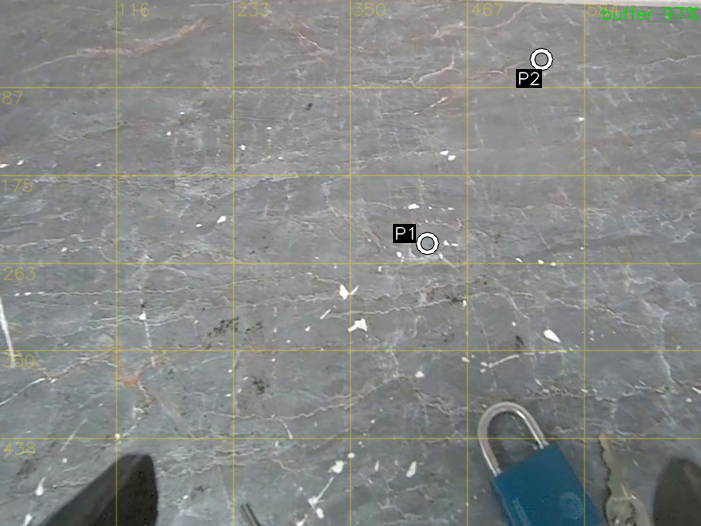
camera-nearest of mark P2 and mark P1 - mark P1
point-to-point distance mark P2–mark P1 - 208mm
